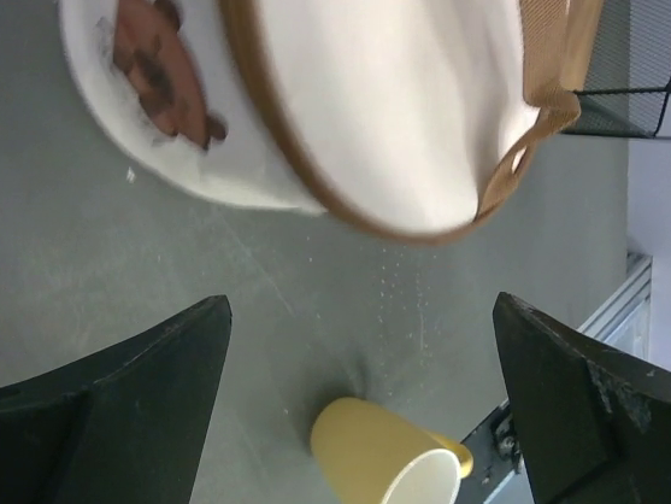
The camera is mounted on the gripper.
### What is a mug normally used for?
Drinking, usually hot drinks.

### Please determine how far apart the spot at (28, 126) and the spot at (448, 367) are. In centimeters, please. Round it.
41

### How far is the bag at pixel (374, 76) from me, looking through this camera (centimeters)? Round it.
14

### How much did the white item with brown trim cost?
Can't tell from the photo.

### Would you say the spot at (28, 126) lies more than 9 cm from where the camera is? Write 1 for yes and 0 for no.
1

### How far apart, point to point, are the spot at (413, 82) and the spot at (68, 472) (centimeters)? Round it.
13

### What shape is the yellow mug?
It is roughly cylindrical, with a round open rim.

